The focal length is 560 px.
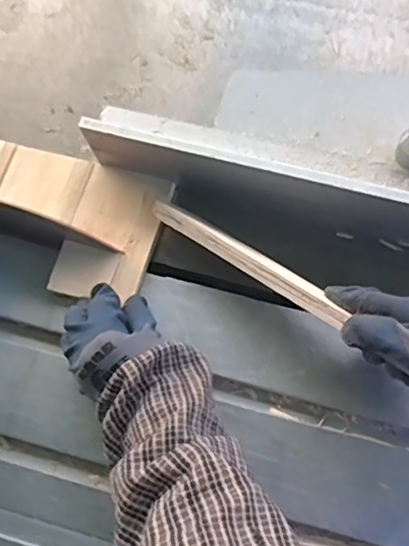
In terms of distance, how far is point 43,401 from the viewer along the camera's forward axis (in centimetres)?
54.9

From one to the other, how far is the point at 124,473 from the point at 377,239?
0.337 meters

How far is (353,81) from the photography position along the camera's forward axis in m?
0.581

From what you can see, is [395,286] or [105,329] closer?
[105,329]

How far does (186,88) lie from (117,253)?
21.6 cm

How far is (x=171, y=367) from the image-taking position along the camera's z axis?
482 millimetres

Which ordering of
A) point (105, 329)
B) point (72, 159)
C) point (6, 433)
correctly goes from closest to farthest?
point (105, 329)
point (6, 433)
point (72, 159)

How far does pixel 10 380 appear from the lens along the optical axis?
0.563 meters

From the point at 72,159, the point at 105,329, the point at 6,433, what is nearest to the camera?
the point at 105,329

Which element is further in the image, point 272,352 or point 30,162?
point 30,162

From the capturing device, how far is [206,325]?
55.4cm

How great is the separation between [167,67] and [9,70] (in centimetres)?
18.5

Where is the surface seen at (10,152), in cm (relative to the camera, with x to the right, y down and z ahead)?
(-20.6, -12.7, 64.2)

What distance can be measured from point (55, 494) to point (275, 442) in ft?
0.677

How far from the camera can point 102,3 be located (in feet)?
2.341

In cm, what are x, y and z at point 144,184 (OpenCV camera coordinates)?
(-6.1, -9.1, 60.5)

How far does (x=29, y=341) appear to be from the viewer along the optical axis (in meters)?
0.577

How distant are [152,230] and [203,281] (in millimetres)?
75

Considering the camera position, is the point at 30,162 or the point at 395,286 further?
the point at 30,162

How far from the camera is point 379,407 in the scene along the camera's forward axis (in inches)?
20.10

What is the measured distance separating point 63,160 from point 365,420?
1.354 feet

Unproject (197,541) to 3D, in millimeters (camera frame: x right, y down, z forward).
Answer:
(-4, 161, 327)

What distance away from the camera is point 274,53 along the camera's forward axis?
66.0 cm
